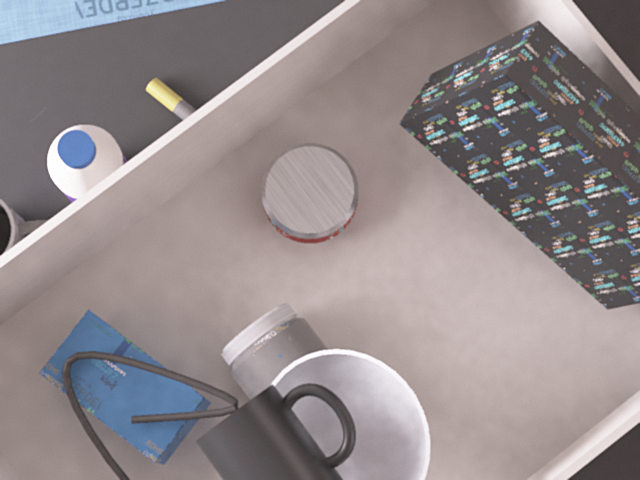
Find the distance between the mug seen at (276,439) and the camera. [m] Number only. 1.15
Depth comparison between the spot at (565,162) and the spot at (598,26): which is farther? spot at (598,26)
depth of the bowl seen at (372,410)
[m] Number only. 1.23
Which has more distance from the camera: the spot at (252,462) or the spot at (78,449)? spot at (78,449)
